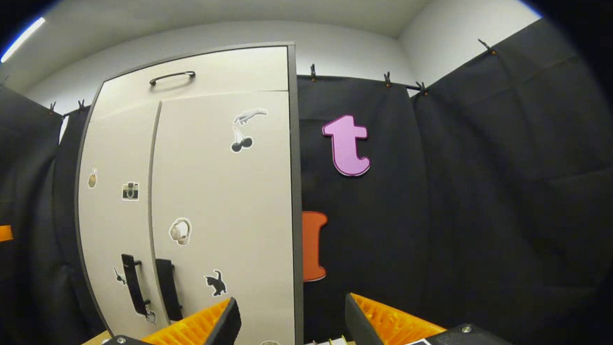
**Question:** does pixel x=442, y=180 exceed 1800 mm in distance from the camera
Answer yes or no.
**Answer:** no

**Question:** From the camera, how far is the shoe cabinet at x=215, y=216?
**Answer:** It's about 334 mm away.

**Question:** camera to pixel x=292, y=26 distance pls
**Answer:** Somewhere near 1643 mm.

**Question:** In this picture, how far from the camera is pixel x=265, y=192?
**Answer:** It's 361 mm away.

**Question:** how far behind pixel x=171, y=297, depth-wise, is pixel x=215, y=121?
**Answer:** Approximately 120 mm.

